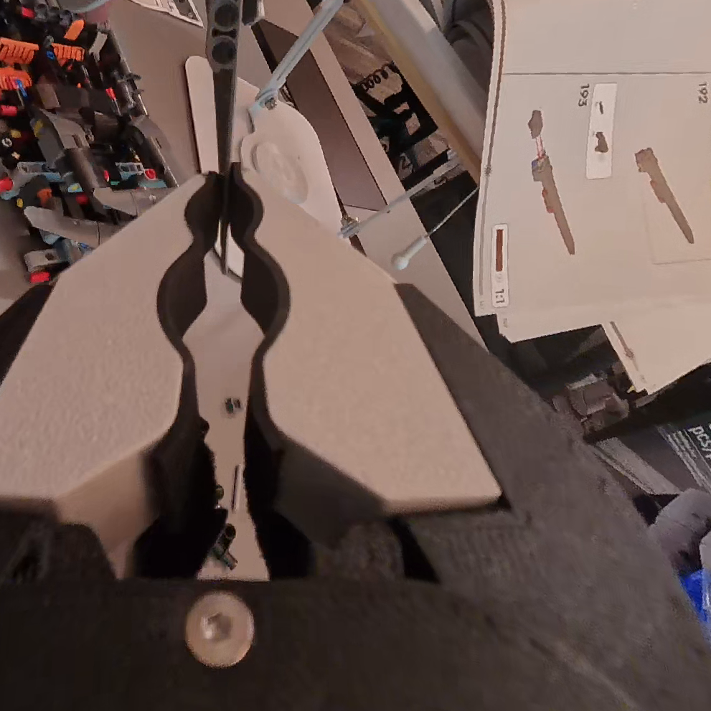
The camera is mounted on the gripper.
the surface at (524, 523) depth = 7.3 cm.
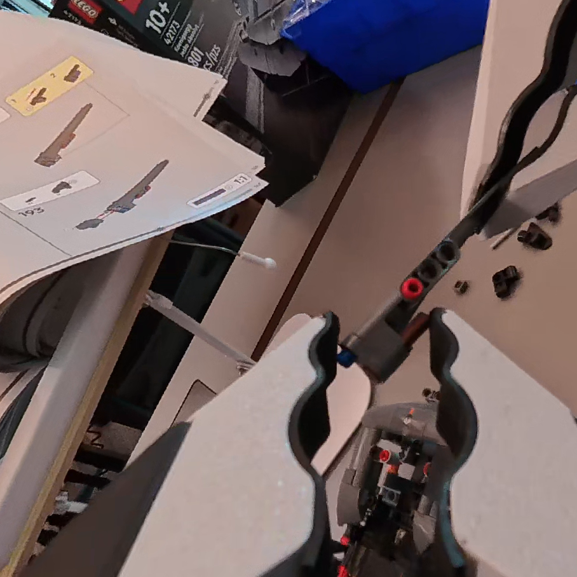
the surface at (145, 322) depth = 126.6 cm.
